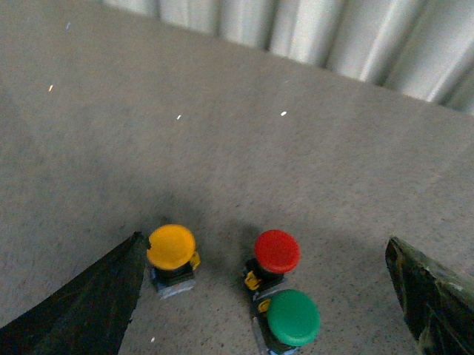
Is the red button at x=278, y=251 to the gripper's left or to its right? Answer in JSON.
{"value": "right"}

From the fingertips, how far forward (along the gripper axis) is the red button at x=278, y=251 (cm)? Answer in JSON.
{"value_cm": 9.8}

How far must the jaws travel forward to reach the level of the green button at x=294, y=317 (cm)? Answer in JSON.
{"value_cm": 5.1}

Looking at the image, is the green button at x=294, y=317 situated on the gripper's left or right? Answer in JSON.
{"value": "right"}

